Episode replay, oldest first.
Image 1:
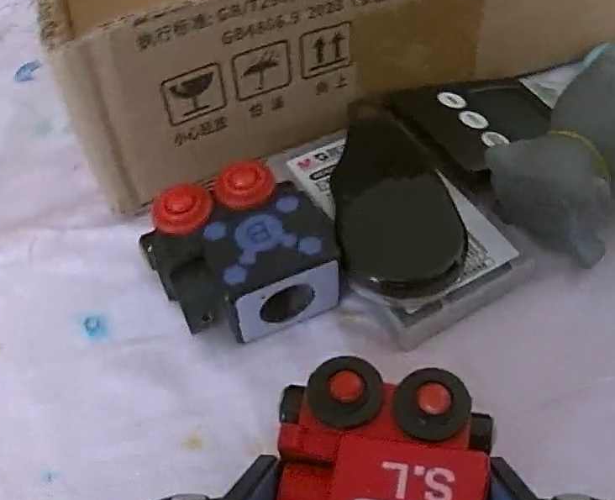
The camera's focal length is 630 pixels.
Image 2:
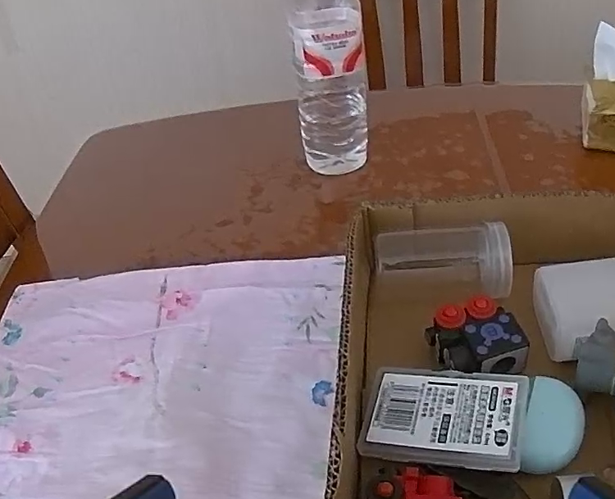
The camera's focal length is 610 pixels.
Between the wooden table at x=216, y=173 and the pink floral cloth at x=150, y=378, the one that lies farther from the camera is the wooden table.
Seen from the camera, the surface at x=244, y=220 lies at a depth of 555 millimetres.
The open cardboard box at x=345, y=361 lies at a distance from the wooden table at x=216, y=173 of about 355 millimetres.
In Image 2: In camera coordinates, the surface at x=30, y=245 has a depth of 590 millimetres.
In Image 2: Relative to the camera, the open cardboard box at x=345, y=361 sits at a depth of 319 millimetres.
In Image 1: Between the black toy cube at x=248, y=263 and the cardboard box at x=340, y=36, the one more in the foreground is the black toy cube.
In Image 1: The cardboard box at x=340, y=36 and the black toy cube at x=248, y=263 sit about 89 millimetres from each other.
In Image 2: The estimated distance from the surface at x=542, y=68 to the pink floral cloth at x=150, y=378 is 1231 millimetres.
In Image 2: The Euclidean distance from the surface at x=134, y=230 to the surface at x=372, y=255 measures 257 millimetres.
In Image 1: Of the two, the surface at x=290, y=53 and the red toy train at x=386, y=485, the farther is the surface at x=290, y=53.
